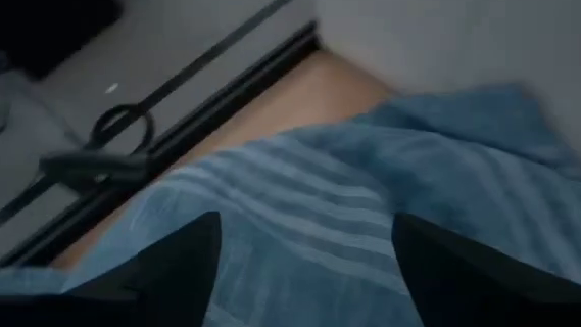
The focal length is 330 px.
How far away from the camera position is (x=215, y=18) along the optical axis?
5.032 ft

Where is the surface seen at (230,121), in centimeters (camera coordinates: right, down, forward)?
(-6.1, -4.2, 33.1)

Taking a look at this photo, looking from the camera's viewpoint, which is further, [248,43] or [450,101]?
[248,43]

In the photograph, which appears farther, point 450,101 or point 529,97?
point 450,101

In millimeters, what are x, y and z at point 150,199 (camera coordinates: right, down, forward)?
(-85, 22, 197)

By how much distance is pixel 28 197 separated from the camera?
1.175 m

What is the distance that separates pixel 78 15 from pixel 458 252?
1.906 m

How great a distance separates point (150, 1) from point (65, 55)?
1.624ft

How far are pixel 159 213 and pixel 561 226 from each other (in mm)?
233

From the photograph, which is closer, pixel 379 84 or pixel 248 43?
pixel 379 84

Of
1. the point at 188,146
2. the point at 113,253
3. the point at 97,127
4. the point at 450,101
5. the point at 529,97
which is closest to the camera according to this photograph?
the point at 113,253

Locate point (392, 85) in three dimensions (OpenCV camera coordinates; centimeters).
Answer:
(9.4, -7.2, 31.2)

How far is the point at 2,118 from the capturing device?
55.45 inches

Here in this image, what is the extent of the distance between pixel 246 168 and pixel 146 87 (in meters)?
1.329

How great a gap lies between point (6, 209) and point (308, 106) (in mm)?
1372

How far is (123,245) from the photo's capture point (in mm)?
178

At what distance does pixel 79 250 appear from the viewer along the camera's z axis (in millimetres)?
241

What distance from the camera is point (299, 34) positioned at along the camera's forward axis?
1.178ft

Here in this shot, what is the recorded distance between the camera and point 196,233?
0.087m

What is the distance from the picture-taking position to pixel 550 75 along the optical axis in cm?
19.2

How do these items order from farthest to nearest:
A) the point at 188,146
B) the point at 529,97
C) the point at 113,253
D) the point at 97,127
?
the point at 97,127 → the point at 188,146 → the point at 529,97 → the point at 113,253

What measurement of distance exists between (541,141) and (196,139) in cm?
26.4

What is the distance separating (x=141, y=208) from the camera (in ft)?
0.636
